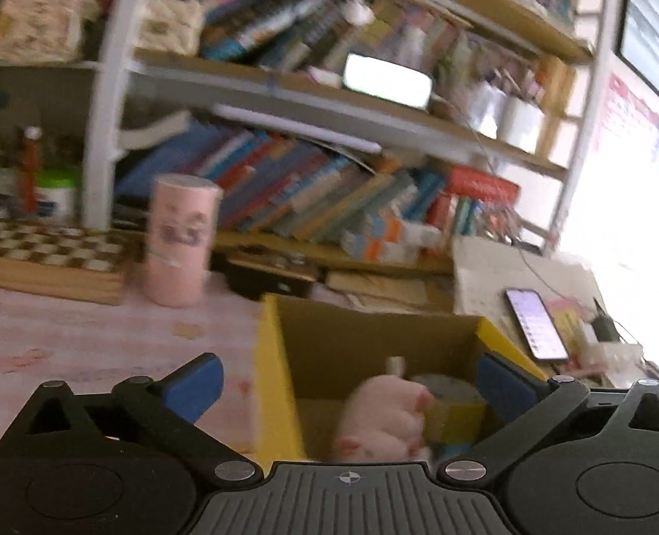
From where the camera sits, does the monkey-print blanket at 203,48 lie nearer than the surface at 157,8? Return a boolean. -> I'd need a view that shows the monkey-print blanket, and this one doesn't.
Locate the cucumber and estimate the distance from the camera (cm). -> I don't see the cucumber anywhere in the frame.
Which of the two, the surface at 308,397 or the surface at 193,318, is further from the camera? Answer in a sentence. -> I'd go with the surface at 193,318.
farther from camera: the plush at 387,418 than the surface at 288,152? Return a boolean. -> false
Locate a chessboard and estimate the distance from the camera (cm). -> 38,250, 44.3 cm
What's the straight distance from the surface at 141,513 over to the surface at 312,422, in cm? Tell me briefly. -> 34.4 cm
